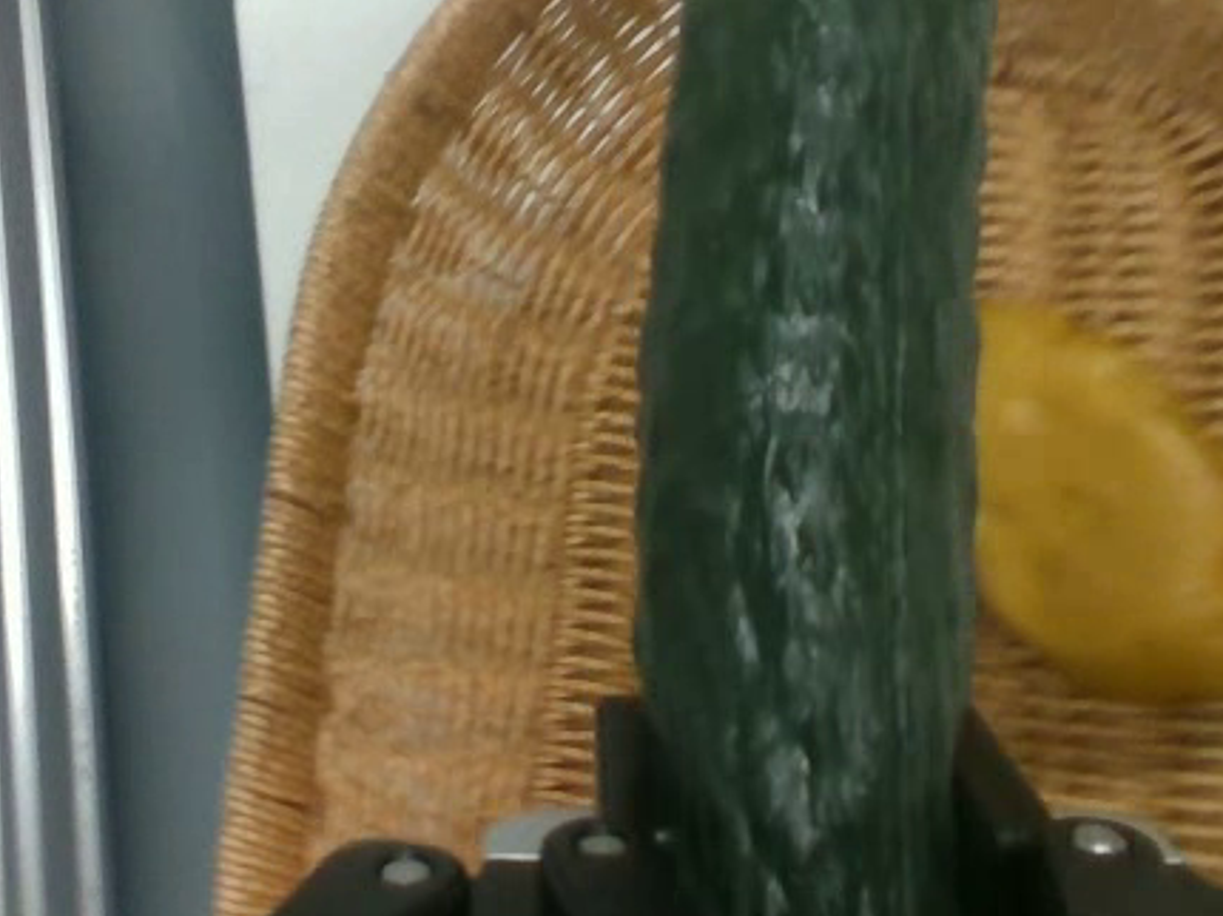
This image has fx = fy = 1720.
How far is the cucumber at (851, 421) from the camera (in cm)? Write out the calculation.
Actual size ≈ 3.0 cm
Edge pixels: (641, 414), (971, 426)
Size in pixels = √((971 − 641)² + (426 − 414)²) = 330 px
Distance = focal length × actual size ÷ size in pixels = 1720 × 3.0 ÷ 330 = 15.6 cm
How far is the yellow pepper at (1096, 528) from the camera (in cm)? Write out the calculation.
Actual size ≈ 5.0 cm
Edge pixels: (1009, 624), (1194, 423)
Size in pixels = √((1194 − 1009)² + (624 − 423)²) = 273 px
Distance = focal length × actual size ÷ size in pixels = 1720 × 5.0 ÷ 273 = 31.5 cm
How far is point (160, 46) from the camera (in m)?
0.804
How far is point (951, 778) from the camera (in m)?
0.153
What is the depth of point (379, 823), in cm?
40.0
